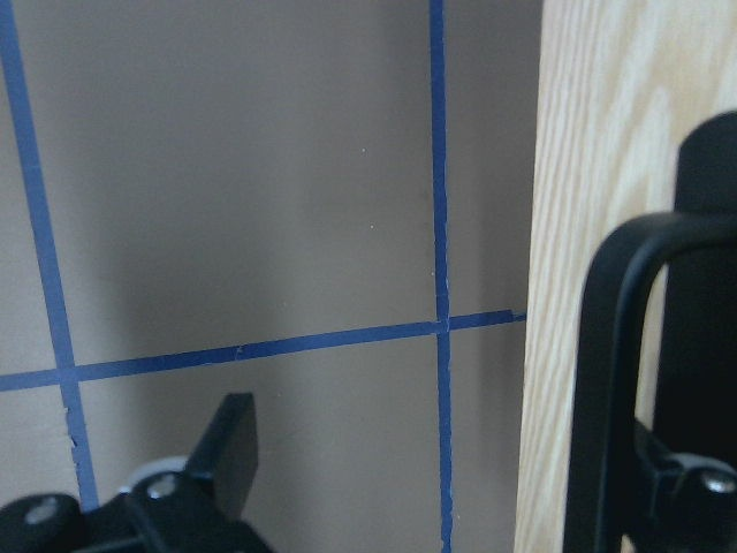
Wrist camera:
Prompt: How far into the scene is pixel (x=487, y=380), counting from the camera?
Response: 39.7 cm

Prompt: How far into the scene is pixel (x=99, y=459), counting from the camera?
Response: 33.5 cm

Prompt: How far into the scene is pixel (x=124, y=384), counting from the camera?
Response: 33.0 cm

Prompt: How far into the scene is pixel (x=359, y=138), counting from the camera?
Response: 33.9 cm

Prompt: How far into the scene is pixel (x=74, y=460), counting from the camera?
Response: 33.1 cm

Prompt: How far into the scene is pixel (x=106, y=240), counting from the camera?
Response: 31.2 cm

